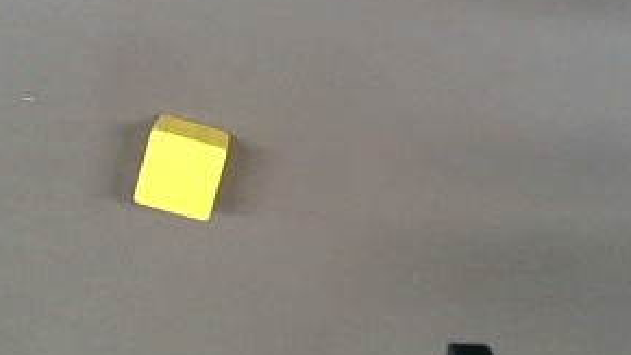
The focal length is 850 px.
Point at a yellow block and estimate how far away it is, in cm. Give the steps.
Location: (186, 153)
Opposite edges: (143, 157), (221, 178)
Size in the image = √((221 − 143)² + (178 − 157)²) = 81 px
Physical size ≈ 5.0 cm
Depth = focal length × physical size ÷ size in the image = 850 × 5.0 ÷ 81 = 52.5 cm
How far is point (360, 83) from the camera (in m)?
0.57
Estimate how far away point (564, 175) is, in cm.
57.9
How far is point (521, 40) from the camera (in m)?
0.57
